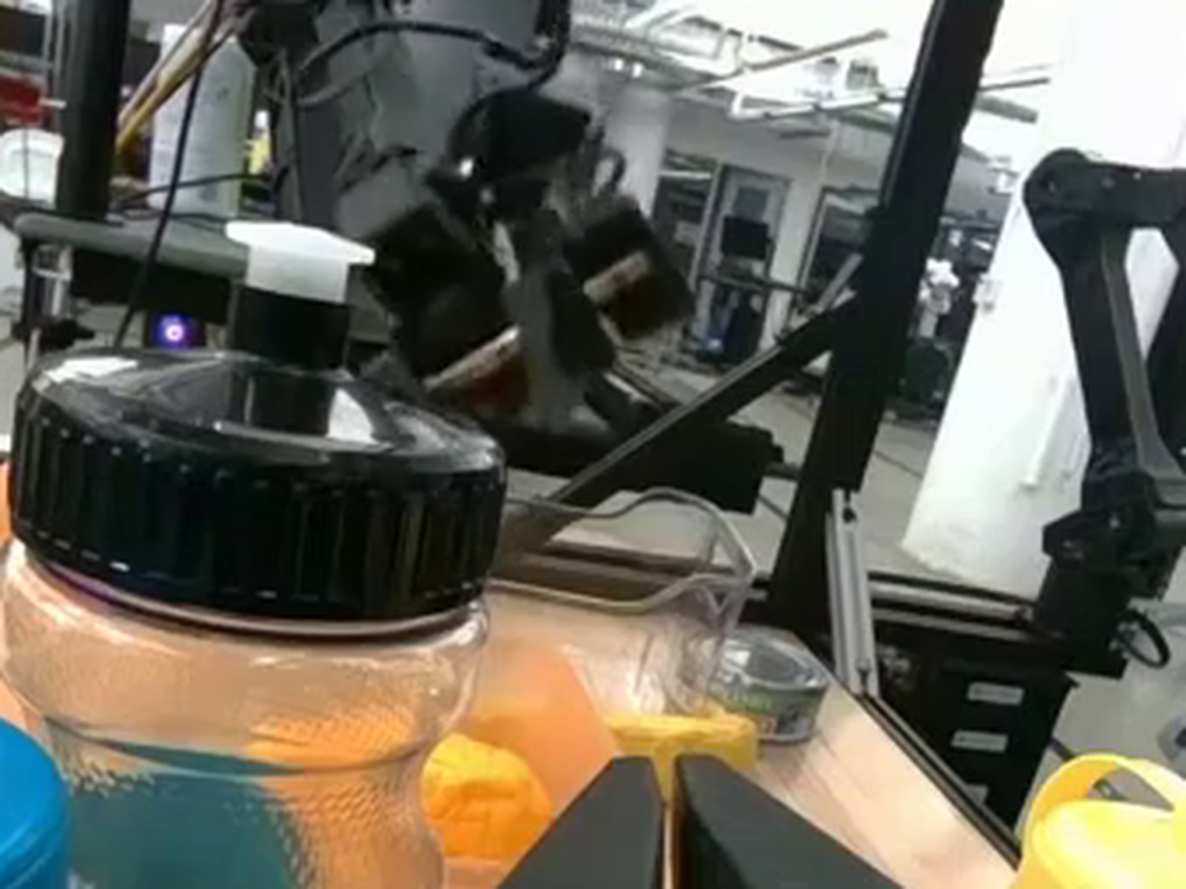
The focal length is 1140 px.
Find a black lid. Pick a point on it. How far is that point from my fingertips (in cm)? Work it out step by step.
Where the fingertips would meet: at (670, 797), depth ~ 11.0 cm
Black lid: at (232, 484), depth ~ 13.3 cm
Ahead = object depth - fingertip depth = 13.3 - 11.0 = 2.3 cm
Right of the fingertips ~ -4.9 cm
Down from the fingertips ~ -3.2 cm
Total distance = sqrt(ahead**2 + right**2 + down**2) = sqrt(2.3**2 + (-4.9)**2 + (-3.2)**2) = 6.3 cm
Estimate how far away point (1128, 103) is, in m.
3.99
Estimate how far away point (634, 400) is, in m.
1.07
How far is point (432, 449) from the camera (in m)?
0.15
